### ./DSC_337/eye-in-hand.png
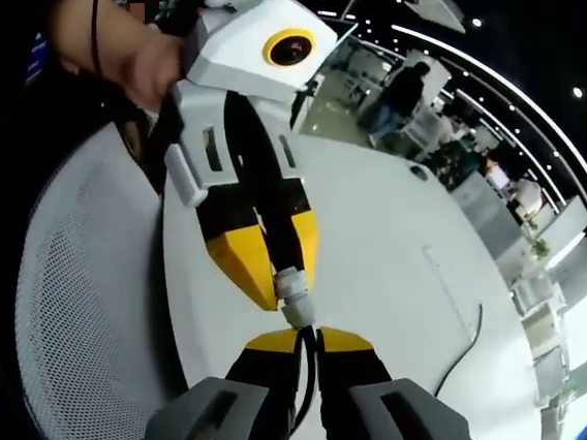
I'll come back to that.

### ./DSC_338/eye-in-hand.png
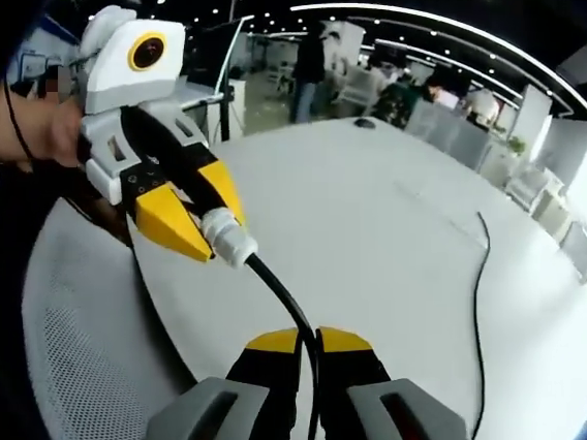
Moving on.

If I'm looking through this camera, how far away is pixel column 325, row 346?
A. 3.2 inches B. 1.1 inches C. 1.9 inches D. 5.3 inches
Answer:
A
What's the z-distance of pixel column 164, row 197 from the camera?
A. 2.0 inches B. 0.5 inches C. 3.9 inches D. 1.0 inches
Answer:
C
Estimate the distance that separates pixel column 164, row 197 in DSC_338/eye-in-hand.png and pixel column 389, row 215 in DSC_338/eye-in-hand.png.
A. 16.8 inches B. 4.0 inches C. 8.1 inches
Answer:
A
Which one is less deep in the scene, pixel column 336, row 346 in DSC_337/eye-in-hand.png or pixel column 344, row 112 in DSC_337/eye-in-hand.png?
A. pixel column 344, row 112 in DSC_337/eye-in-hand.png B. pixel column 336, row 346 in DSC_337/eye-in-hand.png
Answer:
B
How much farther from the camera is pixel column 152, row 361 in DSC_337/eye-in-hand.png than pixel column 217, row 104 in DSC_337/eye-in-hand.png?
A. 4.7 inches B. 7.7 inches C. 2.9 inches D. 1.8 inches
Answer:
C
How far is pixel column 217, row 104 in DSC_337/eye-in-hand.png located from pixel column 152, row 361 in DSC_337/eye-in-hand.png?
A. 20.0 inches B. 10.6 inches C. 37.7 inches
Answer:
B
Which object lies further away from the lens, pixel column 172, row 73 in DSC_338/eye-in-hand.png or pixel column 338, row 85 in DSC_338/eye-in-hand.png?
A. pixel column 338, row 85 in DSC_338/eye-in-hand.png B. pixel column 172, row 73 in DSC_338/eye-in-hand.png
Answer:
A
